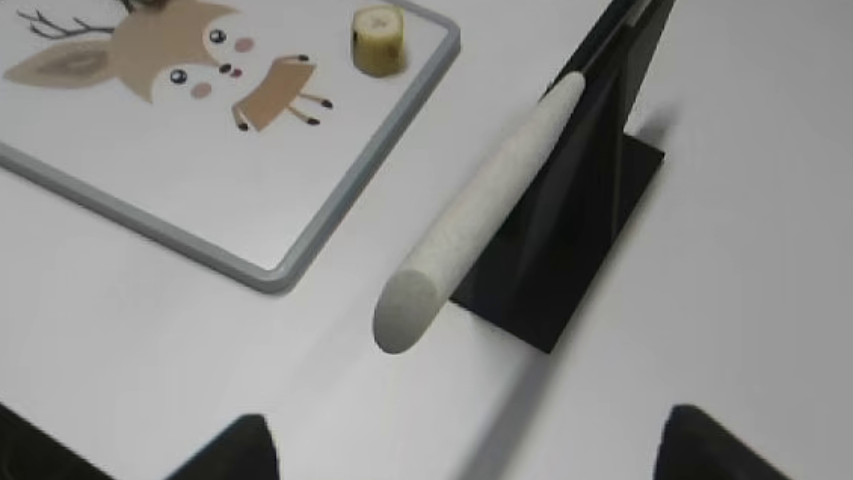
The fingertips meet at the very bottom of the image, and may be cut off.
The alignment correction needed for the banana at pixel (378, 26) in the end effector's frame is 4.7 centimetres left and 4.7 centimetres up.
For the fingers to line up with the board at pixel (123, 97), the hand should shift 19.0 centimetres left.
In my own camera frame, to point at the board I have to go up.
